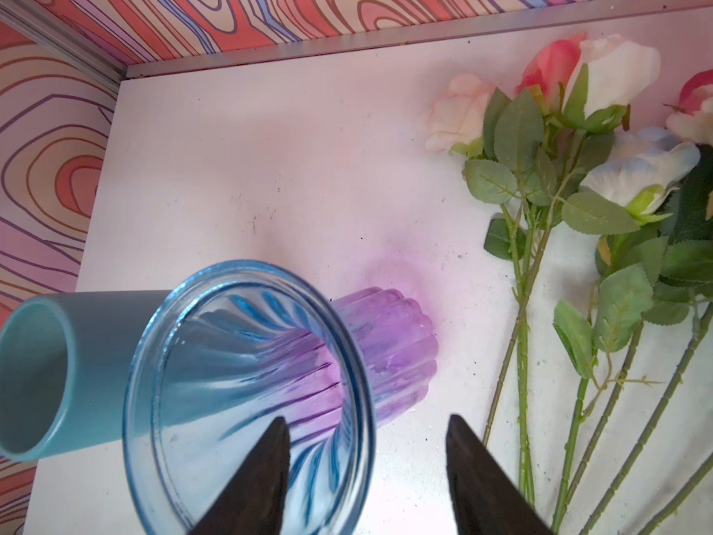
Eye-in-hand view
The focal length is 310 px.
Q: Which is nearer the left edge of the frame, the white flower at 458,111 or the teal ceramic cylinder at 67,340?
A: the teal ceramic cylinder
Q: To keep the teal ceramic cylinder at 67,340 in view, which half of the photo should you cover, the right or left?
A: right
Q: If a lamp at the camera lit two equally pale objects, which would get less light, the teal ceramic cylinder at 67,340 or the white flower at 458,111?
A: the white flower
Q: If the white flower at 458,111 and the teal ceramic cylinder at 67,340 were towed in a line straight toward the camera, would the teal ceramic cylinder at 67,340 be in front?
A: yes
